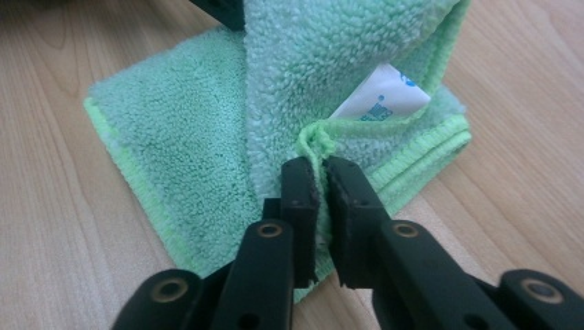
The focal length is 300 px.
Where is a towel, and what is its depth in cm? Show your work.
Pixel: (218, 109)
Edges: (121, 173), (445, 66)
Size in the image = √((445 − 121)² + (173 − 66)²) = 341 px
Real size ≈ 11.9 cm
Depth = focal length × real size ÷ size in the image = 300 × 11.9 ÷ 341 = 10.5 cm
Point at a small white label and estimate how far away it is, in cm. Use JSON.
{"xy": [387, 96], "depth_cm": 9.1}
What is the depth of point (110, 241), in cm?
12.1
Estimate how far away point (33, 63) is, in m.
0.165
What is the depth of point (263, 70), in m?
0.091
